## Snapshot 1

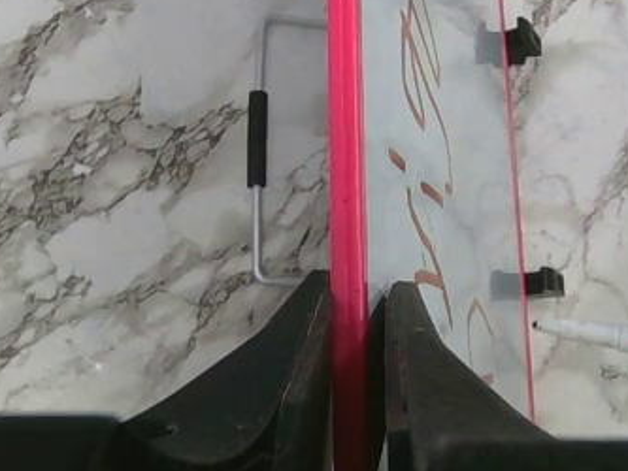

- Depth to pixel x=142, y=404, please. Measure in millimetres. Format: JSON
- {"value_mm": 363}
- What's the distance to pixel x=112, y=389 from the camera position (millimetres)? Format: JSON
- {"value_mm": 361}
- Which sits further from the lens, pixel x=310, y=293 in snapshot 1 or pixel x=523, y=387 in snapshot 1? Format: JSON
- {"value": "pixel x=523, y=387 in snapshot 1"}
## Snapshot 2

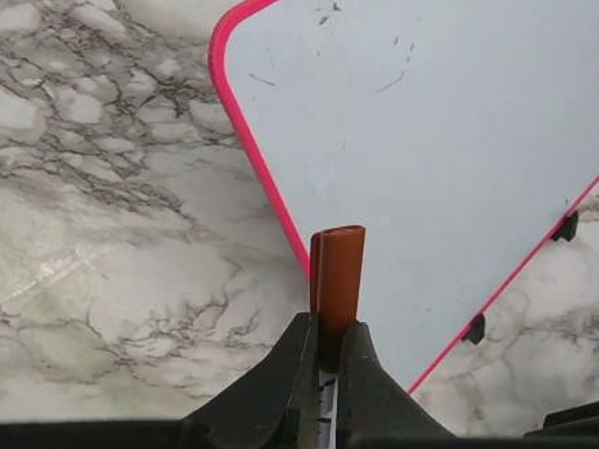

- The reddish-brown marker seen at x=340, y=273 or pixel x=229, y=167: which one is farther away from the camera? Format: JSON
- {"value": "pixel x=229, y=167"}
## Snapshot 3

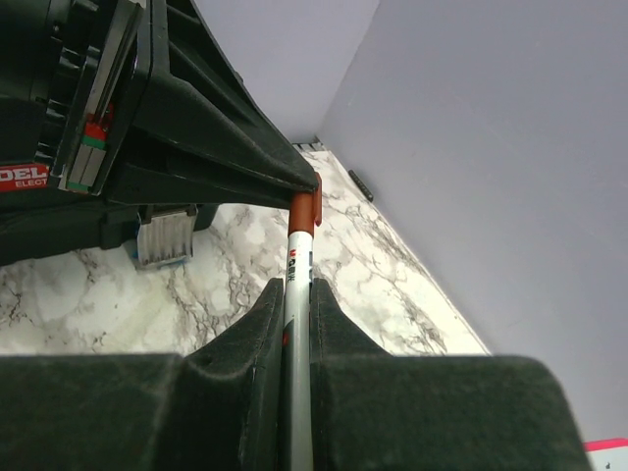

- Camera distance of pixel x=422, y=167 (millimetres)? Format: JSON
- {"value_mm": 647}
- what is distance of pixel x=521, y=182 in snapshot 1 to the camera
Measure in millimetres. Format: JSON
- {"value_mm": 440}
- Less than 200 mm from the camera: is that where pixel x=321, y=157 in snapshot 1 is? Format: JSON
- {"value": false}
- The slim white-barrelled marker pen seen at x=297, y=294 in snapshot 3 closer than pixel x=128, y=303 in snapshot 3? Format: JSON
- {"value": true}
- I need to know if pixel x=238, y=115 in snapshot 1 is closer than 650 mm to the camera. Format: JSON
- {"value": true}
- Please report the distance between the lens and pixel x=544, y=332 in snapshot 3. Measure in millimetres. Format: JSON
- {"value_mm": 542}
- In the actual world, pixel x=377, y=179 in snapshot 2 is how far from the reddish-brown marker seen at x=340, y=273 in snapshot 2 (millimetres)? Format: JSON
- {"value_mm": 191}
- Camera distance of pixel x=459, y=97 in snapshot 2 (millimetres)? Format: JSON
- {"value_mm": 348}
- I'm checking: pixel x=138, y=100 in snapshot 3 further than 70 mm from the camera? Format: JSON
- {"value": true}
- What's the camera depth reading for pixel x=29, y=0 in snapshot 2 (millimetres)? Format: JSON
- {"value_mm": 396}
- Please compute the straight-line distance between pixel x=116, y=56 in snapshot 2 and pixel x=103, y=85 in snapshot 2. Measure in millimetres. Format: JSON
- {"value_mm": 24}
